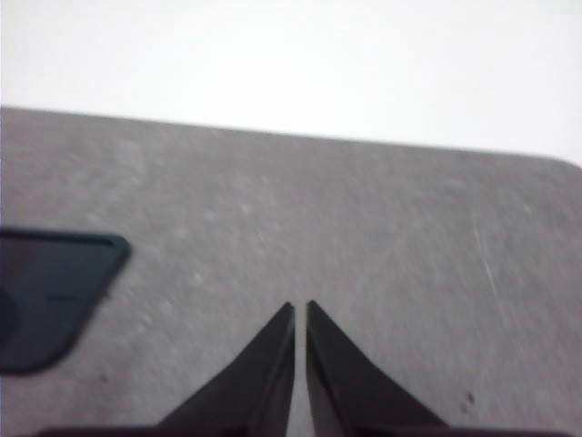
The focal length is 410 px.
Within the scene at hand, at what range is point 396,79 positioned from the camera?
0.691 meters

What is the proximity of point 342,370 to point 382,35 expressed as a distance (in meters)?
0.673

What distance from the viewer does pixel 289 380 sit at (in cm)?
10.5

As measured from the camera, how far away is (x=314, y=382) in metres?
0.105

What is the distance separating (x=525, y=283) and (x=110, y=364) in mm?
393

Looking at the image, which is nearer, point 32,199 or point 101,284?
point 101,284

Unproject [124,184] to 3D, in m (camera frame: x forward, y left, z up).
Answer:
(0.519, 0.220, 0.041)

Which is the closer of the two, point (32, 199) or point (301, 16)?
point (32, 199)

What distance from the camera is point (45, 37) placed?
0.670 m

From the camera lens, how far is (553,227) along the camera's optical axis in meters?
0.537

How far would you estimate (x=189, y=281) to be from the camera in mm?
377

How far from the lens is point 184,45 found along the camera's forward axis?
0.673m

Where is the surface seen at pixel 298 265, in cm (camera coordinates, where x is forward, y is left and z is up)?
(41.4, 0.0, -4.9)

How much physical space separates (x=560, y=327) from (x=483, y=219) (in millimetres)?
187

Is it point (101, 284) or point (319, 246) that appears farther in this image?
point (319, 246)

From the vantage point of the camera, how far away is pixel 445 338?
1.146ft

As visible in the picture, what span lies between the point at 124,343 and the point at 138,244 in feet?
0.426
